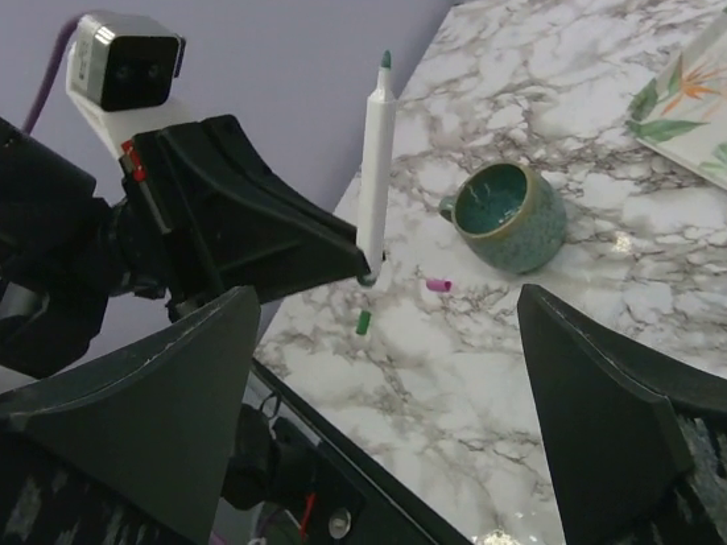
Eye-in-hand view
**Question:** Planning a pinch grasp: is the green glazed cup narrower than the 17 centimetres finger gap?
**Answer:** Yes

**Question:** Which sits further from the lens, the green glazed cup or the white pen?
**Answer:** The green glazed cup

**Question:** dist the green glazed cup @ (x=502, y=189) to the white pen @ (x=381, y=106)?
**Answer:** 37.3 centimetres

